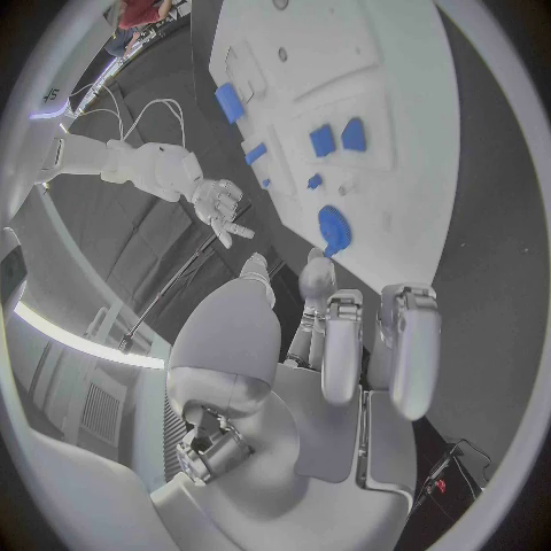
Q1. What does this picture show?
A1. A fisheye view shows white and grey robot parts, including a robotic hand, beside a white surface with several blue objects on it.

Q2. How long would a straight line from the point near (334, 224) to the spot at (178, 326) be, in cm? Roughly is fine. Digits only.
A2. 132

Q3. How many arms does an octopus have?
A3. An octopus has eight arms.

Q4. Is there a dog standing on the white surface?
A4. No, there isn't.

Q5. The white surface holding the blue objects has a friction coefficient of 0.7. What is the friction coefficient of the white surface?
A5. The white surface has a friction coefficient of 0.7.

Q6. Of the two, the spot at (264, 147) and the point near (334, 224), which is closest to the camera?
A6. point near (334, 224)

